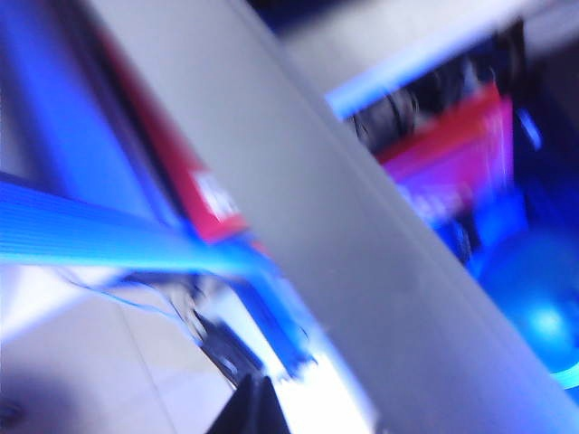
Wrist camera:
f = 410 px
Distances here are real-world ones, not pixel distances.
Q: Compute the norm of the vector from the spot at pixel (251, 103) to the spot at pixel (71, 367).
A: 1137 mm
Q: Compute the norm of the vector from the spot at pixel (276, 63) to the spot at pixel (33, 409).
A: 1229 mm
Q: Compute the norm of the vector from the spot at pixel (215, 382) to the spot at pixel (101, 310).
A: 333 mm
